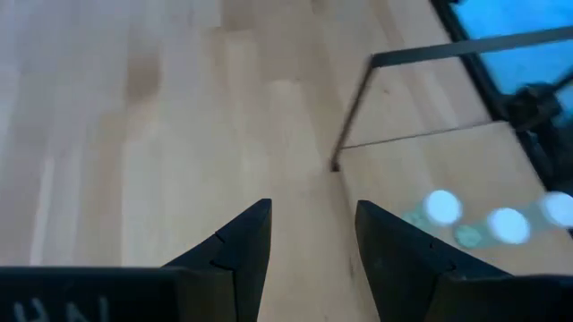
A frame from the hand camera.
Distance from the fingertips to the white cap @ (442, 205): 15.8 centimeters.
